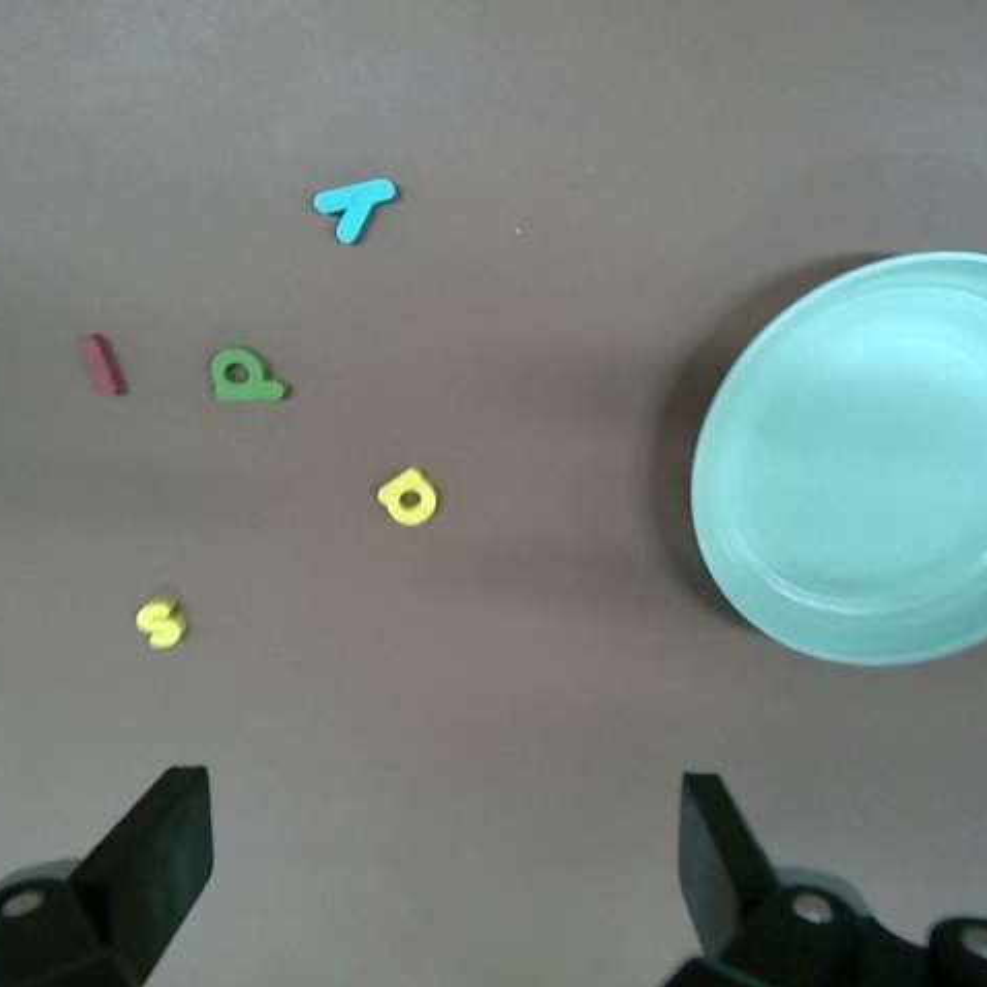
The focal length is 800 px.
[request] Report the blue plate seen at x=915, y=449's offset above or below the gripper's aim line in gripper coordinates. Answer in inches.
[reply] up by 2.3
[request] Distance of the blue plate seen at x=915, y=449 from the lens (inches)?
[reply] 15.0
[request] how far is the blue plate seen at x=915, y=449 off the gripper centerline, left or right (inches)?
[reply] right by 8.3
